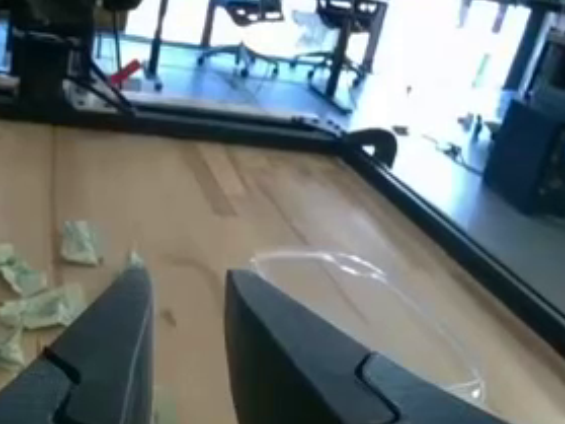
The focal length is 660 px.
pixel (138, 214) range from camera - 54cm
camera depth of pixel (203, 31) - 455cm
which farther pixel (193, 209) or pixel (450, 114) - pixel (450, 114)
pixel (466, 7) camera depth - 497cm
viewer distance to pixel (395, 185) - 74cm
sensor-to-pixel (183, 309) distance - 43cm
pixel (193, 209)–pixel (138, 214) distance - 6cm
